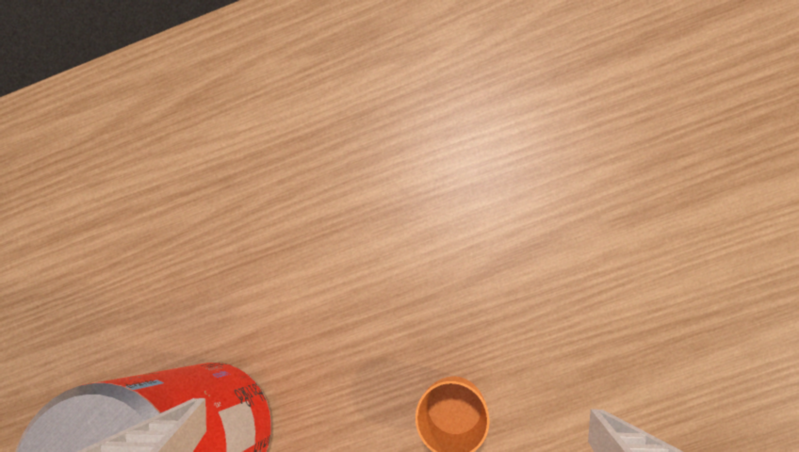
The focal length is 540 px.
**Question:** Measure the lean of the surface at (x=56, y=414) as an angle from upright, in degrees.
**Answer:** 90 deg

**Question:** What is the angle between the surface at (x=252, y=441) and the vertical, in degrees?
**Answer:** 0 deg

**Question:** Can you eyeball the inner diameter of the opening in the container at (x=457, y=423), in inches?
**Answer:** 1.3 in

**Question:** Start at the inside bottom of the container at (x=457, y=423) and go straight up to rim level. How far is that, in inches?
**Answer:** 1.6 in

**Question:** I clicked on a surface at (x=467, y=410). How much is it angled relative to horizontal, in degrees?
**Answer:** 0 deg

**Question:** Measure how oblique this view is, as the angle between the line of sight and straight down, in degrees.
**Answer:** 12 deg

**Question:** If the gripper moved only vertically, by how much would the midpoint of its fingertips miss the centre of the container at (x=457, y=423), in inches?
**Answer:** 1.0 in

